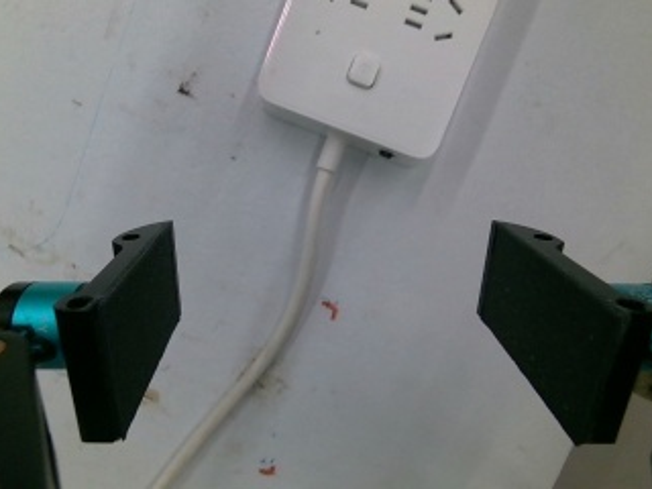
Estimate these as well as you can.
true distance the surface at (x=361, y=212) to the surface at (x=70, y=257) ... 158 mm
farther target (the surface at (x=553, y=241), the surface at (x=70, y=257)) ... The surface at (x=70, y=257)
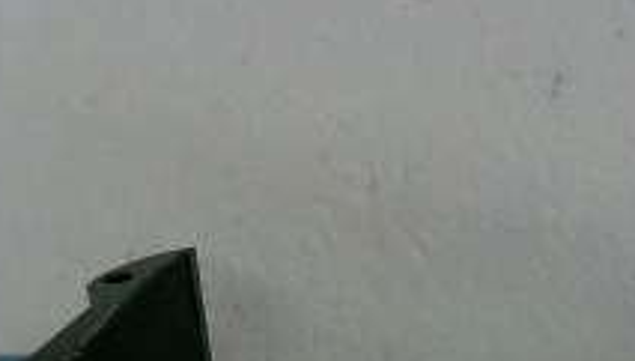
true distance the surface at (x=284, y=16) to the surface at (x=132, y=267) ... 72 mm
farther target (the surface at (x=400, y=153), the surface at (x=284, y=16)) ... The surface at (x=284, y=16)
